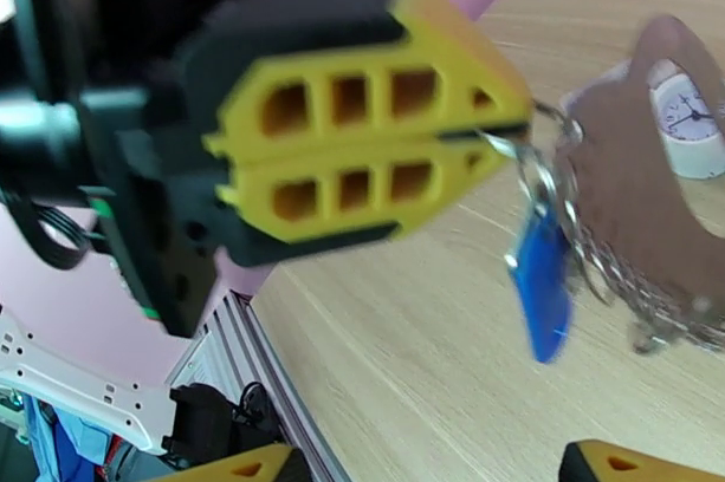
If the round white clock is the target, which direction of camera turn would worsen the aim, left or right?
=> Left
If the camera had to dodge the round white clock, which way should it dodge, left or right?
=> Left
